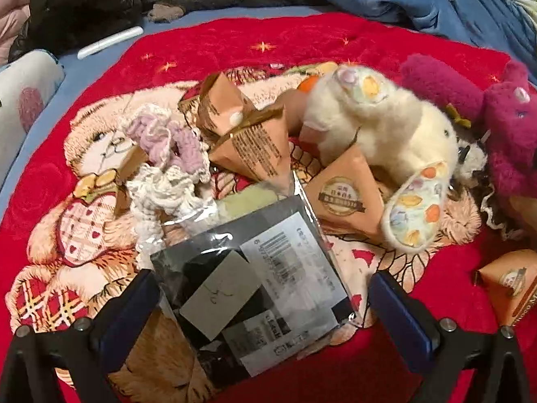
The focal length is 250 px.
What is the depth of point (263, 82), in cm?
22.2
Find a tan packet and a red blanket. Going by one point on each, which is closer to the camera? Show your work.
Tan packet: at (255, 151), depth ≈ 13.2 cm
Red blanket: at (338, 396), depth ≈ 7.6 cm
Depths: 7.6 < 13.2
Closer: red blanket
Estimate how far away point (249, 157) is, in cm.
13.4
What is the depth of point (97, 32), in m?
0.401
